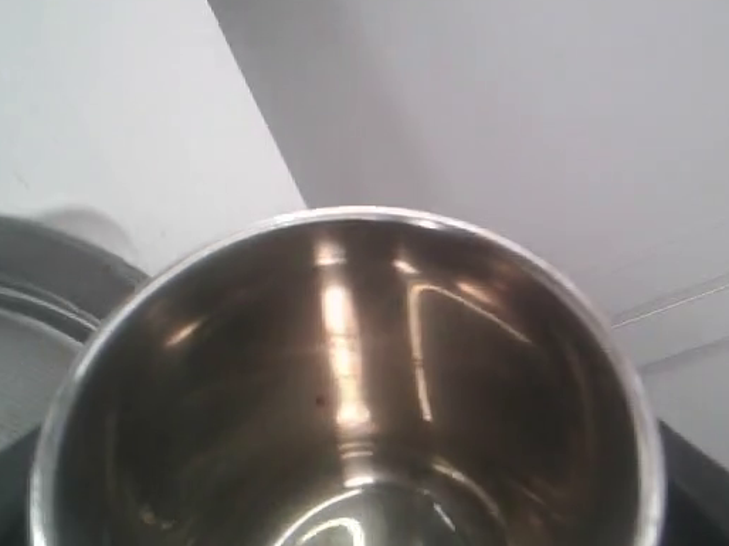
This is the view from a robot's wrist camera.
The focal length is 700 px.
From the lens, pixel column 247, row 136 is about 19.6 inches away.
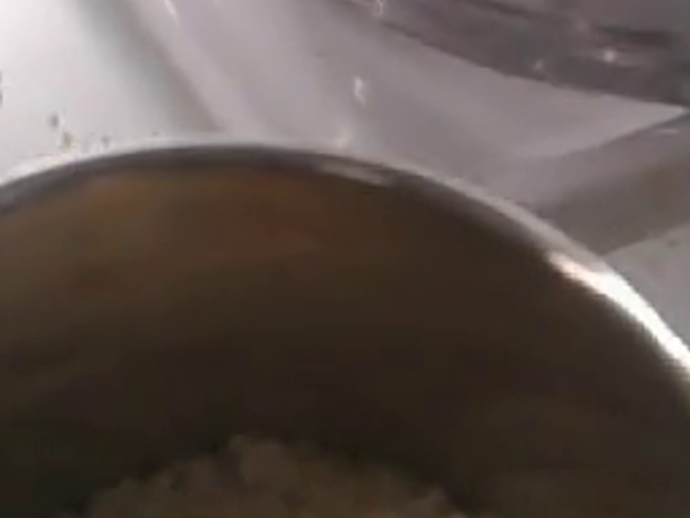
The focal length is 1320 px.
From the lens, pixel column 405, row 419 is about 4.5 inches away.
